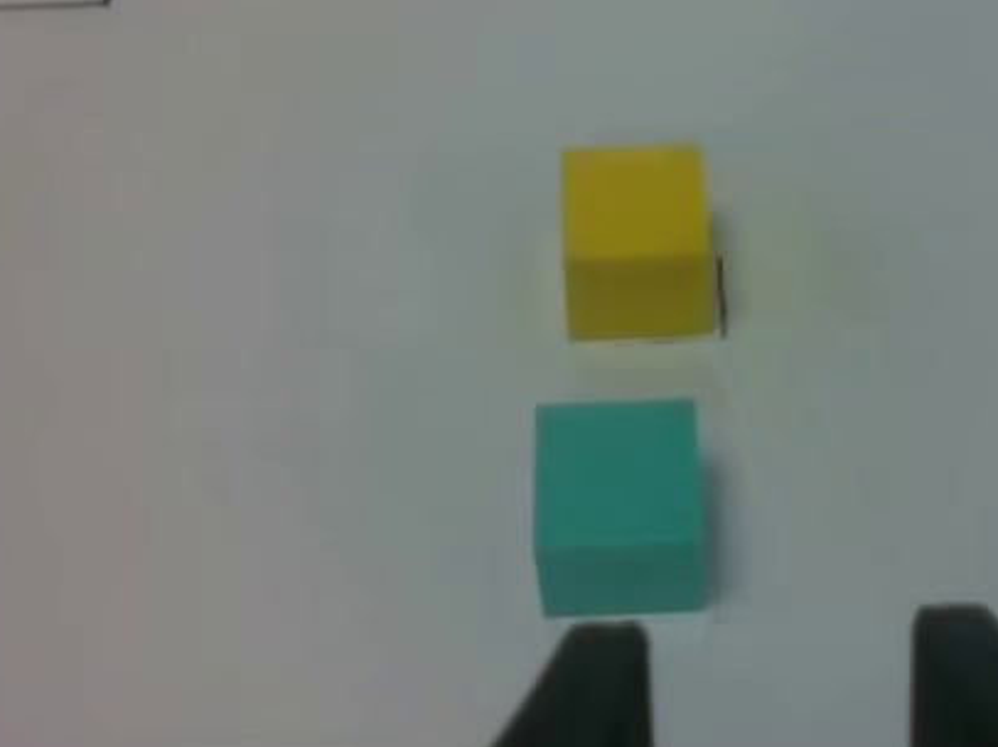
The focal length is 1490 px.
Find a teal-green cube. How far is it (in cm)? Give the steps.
Pixel: (618, 512)
Edges: (537, 508), (704, 508)
Size in pixels = 704 - 537 = 167 px
Real size ≈ 4.0 cm
Distance = focal length · real size / size in pixels = 1490 · 4.0 / 167 = 35.7 cm
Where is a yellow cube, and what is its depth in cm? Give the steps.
Pixel: (640, 224)
Edges: (636, 149), (641, 338)
Size in pixels = √((641 - 636)² + (338 - 149)²) = 189 px
Real size ≈ 5.4 cm
Distance = focal length · real size / size in pixels = 1490 · 5.4 / 189 = 42.6 cm
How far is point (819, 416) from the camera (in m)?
0.417
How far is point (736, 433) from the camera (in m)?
0.413
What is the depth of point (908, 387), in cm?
42.4
